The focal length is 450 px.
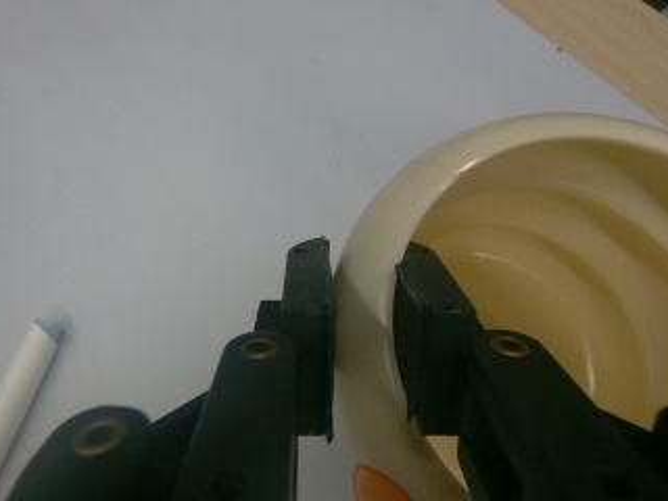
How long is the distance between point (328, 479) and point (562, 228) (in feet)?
0.39

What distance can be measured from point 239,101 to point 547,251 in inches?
6.31

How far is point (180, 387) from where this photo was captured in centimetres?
17.5

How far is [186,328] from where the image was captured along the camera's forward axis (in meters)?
0.18

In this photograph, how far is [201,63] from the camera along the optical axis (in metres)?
0.23

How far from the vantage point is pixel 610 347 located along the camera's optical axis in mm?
146

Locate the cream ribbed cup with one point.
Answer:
(604,282)

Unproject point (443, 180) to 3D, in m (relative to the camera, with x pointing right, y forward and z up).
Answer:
(0.021, 0.088, 0.013)

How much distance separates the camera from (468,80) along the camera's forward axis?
0.778 ft

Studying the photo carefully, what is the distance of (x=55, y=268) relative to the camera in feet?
0.62

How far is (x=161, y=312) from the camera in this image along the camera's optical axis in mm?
185

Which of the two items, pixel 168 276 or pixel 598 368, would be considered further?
pixel 168 276

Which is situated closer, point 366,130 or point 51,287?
point 51,287

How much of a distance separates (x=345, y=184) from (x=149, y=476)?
0.17m

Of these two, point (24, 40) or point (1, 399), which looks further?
point (24, 40)

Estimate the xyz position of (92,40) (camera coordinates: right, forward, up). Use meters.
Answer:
(-0.128, 0.234, 0.112)

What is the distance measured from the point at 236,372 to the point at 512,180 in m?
0.08

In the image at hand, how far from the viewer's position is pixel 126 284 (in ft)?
0.62
